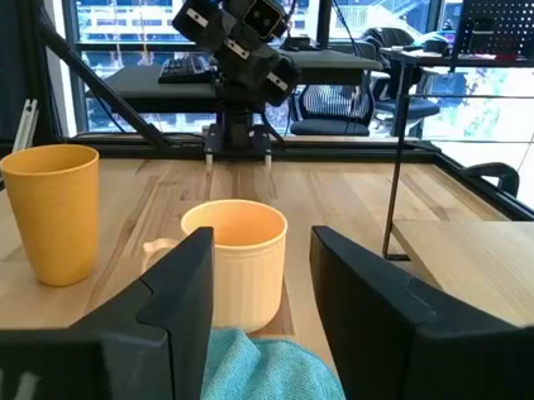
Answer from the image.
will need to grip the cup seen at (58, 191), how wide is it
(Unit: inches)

~2.8 in

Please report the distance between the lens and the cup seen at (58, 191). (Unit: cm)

~35.1 cm

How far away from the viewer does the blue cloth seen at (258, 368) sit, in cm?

~29.6 cm

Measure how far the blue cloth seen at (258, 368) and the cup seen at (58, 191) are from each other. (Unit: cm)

~21.6 cm

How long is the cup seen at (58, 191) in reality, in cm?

~13.5 cm

